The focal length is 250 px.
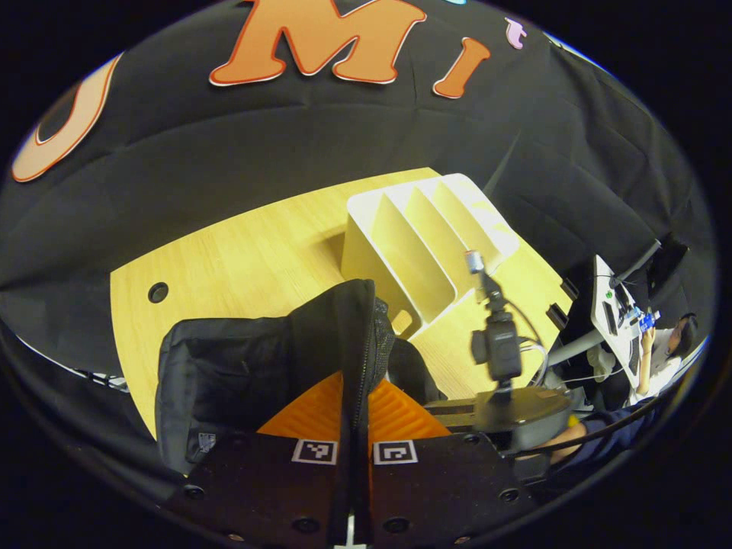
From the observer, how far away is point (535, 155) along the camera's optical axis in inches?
29.56

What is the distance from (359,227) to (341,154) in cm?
36.3

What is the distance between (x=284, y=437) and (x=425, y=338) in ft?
1.519

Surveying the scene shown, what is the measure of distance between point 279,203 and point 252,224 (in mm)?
117

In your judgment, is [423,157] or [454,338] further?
[423,157]

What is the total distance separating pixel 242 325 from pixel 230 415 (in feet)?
0.607

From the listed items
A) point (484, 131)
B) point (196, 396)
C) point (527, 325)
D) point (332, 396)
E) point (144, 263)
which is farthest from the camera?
point (484, 131)

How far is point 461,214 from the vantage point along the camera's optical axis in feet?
1.690

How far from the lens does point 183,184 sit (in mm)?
376

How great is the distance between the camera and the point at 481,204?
547 millimetres

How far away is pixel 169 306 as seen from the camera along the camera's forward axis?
403 millimetres

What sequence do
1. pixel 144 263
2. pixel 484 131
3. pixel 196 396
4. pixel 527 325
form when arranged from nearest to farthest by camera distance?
1. pixel 196 396
2. pixel 144 263
3. pixel 527 325
4. pixel 484 131

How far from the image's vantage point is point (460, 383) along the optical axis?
17.41 inches

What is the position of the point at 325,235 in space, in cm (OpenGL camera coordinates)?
(-10.2, 11.3, -60.1)

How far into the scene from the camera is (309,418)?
8.4 cm

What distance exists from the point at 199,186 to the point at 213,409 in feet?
1.639

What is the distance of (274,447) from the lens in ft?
0.188

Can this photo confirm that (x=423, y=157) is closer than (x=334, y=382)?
No

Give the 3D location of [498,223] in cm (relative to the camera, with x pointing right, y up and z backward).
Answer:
(33.5, 14.7, -53.9)

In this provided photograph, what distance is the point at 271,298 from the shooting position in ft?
1.541

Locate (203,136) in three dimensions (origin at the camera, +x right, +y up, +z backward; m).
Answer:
(-0.293, 0.296, -0.308)

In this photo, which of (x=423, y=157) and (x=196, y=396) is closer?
(x=196, y=396)

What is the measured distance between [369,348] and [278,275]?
428 millimetres
